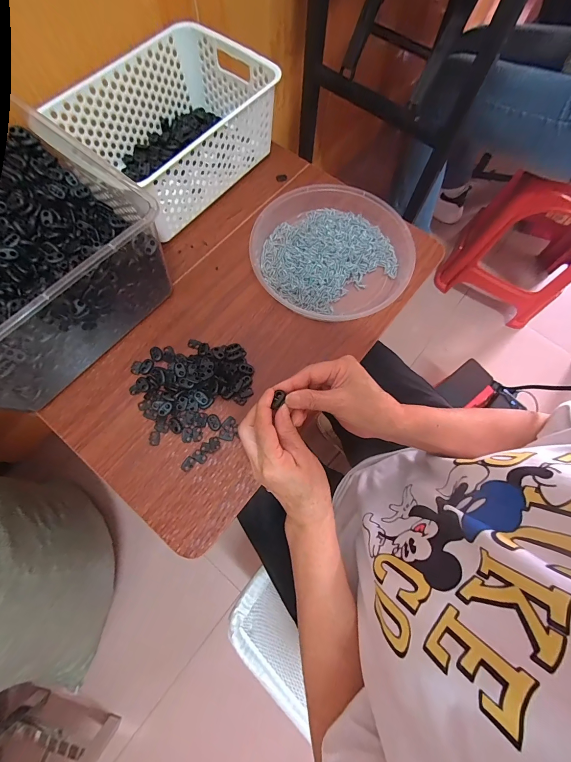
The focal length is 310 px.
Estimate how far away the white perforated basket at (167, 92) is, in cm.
48.4
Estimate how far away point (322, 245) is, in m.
0.449
